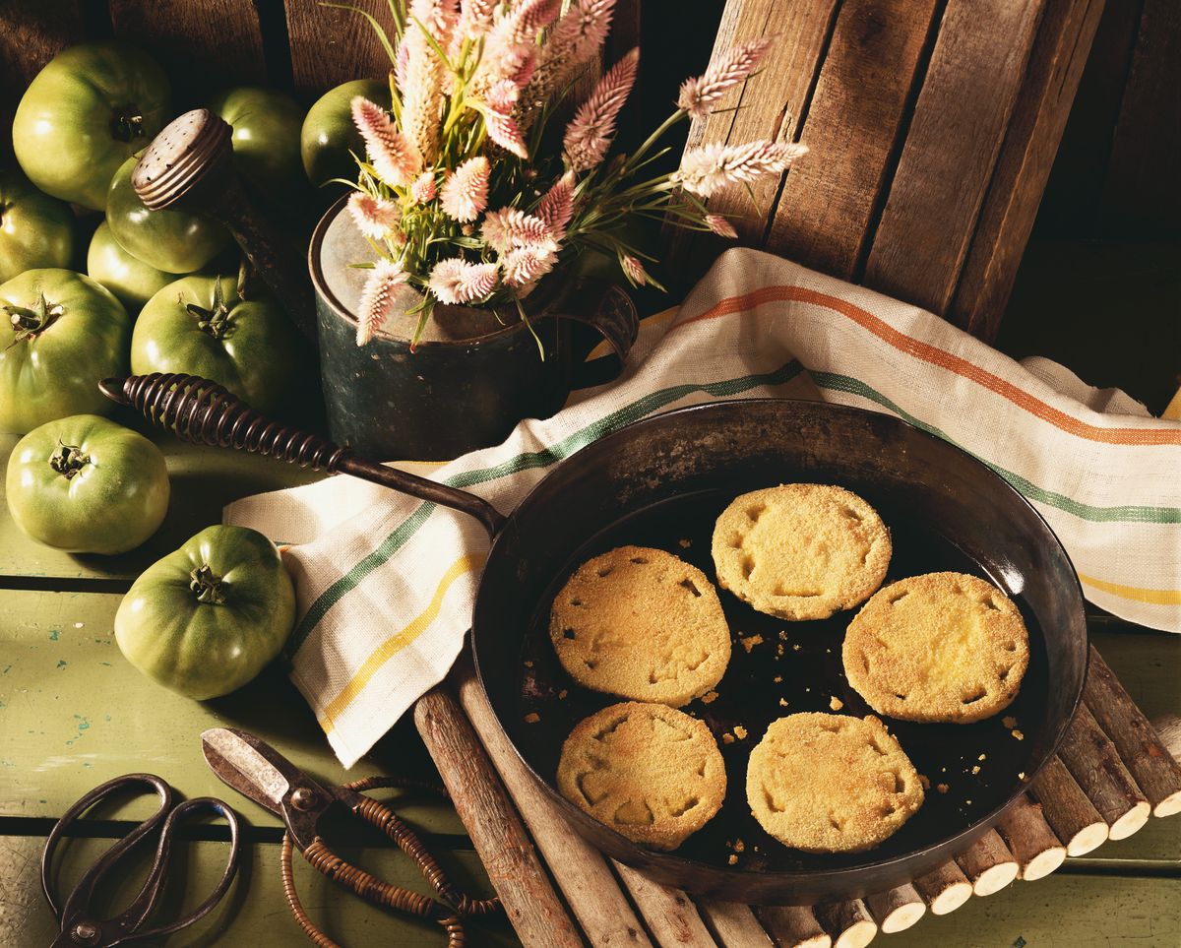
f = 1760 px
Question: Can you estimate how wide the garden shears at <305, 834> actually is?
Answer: 7.1cm

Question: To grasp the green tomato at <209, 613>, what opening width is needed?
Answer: 8.6cm

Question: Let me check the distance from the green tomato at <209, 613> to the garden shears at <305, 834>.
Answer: 11.4cm

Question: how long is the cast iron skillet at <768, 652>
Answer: 48.8cm

